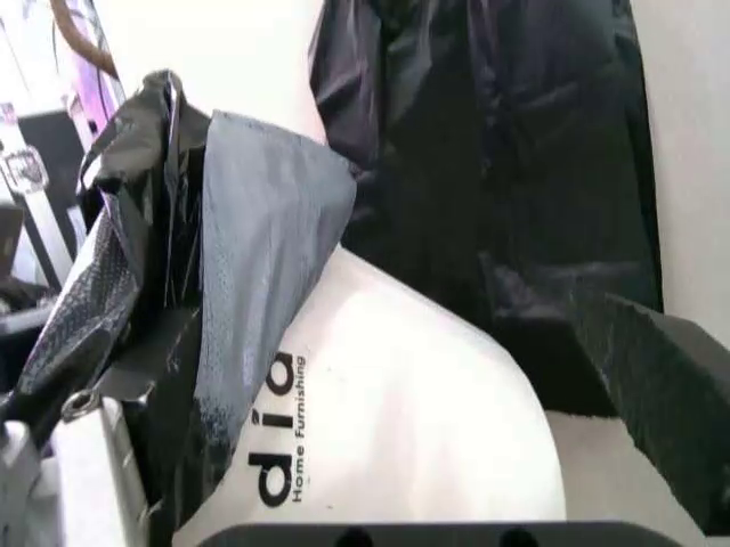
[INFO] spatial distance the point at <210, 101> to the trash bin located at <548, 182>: 0.491 metres
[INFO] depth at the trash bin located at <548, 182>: 0.291 metres
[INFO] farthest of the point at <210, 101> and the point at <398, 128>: the point at <210, 101>
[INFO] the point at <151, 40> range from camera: 0.604 metres
